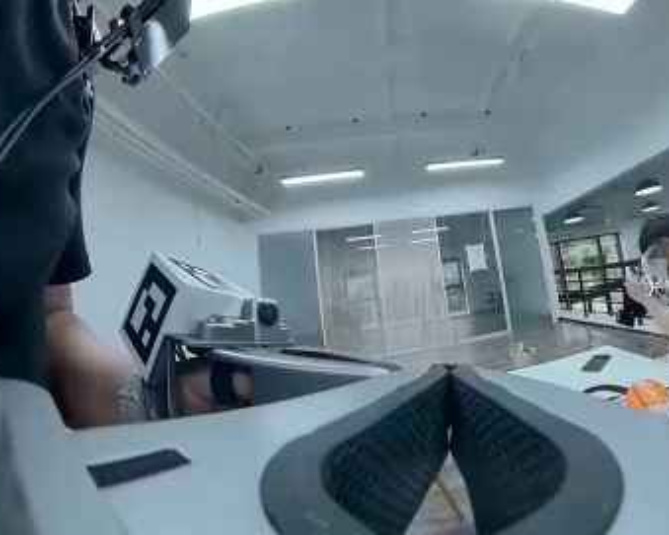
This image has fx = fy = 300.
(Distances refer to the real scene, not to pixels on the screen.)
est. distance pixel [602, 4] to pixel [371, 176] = 444.3 centimetres.
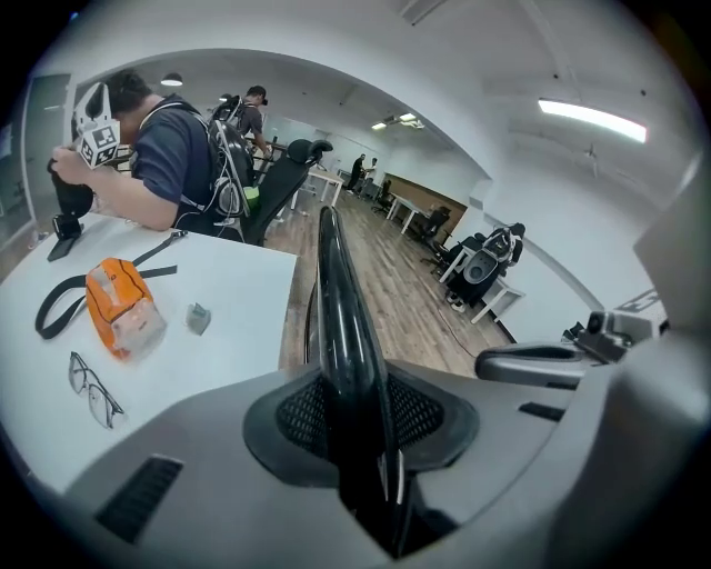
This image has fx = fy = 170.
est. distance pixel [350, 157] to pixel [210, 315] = 645.8 centimetres.
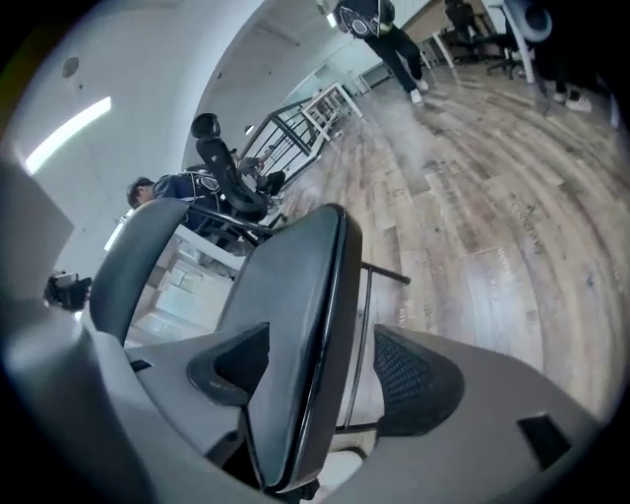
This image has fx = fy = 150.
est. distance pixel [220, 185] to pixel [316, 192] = 86.1 centimetres.
